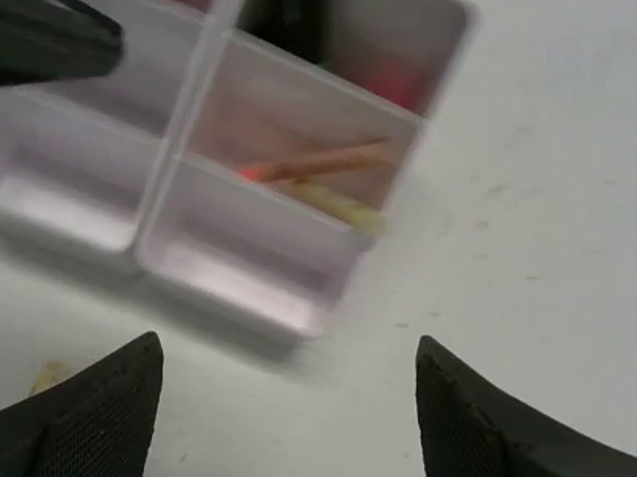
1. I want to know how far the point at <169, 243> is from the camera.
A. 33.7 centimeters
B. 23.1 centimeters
A
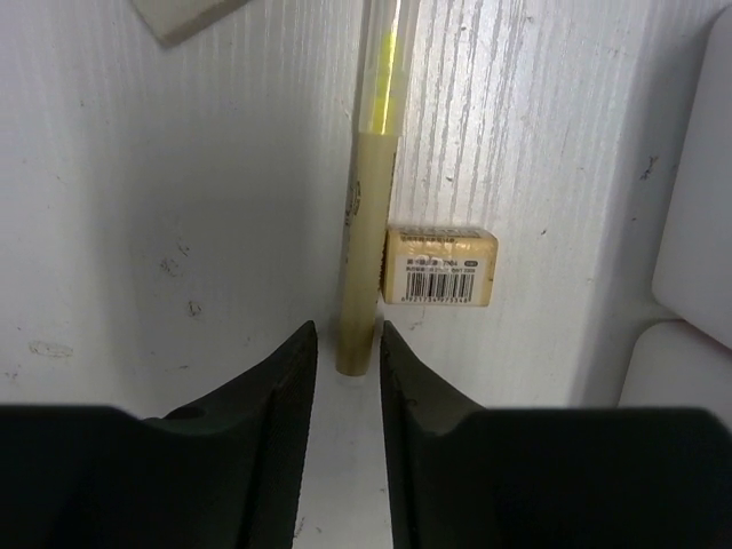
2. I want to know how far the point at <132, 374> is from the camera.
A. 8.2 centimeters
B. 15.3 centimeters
B
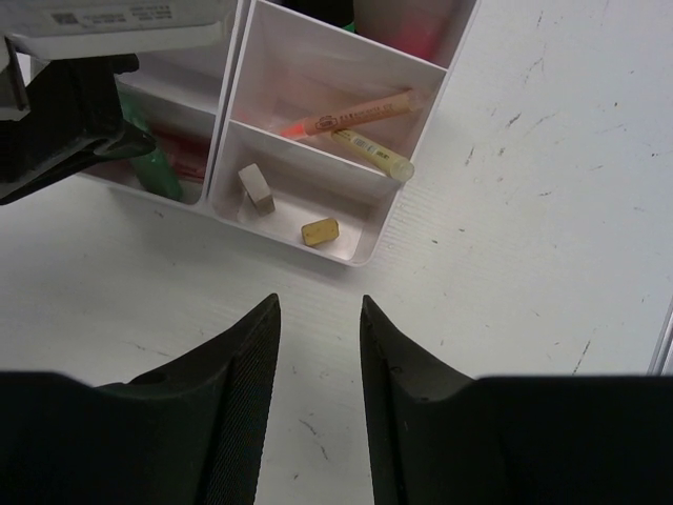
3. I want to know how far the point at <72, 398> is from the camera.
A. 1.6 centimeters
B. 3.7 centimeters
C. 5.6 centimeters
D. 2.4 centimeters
B
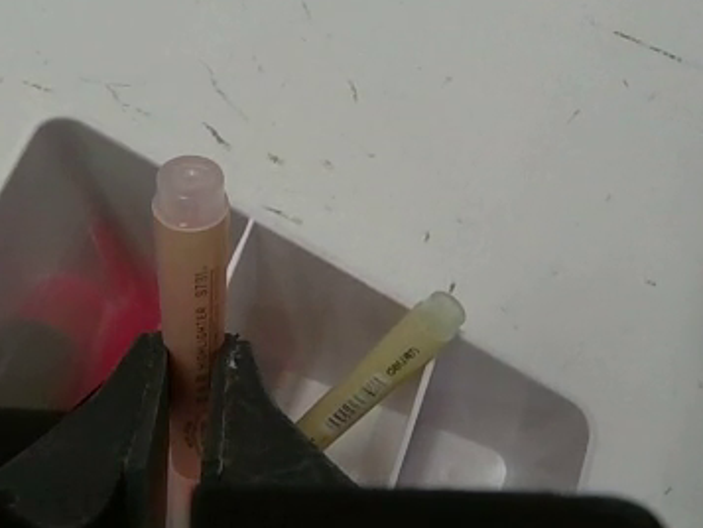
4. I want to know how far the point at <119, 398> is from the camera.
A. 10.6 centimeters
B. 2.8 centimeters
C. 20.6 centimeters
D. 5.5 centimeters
A
